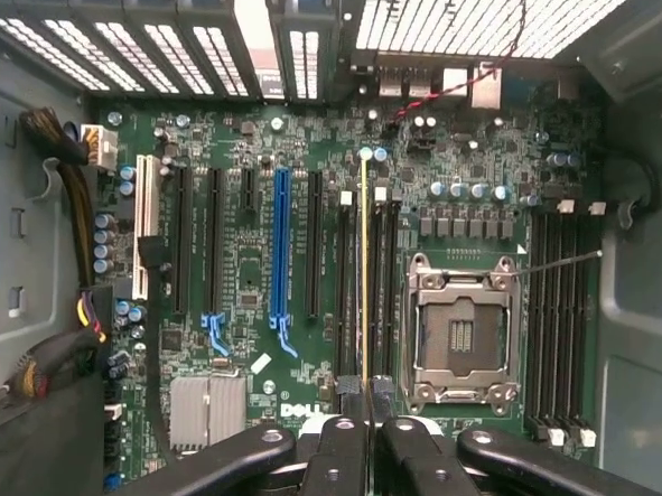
**Which is closer: point (322, 50), point (145, 485)?**
Point (145, 485).

**Estimate how far from the lens point (280, 96) is.**
Approximately 10.5 inches.

**Camera distance of point (218, 259)?**
Approximately 10.6 inches.

**Find the depth of point (617, 10).**
Approximately 7.5 inches.

**Can you tell how far point (560, 213) is from the camera?**
Approximately 10.8 inches.

**Find the depth of point (373, 309).**
Approximately 11.0 inches.

**Tell me how far it is between point (322, 50) and point (373, 309).**
Approximately 6.1 inches.

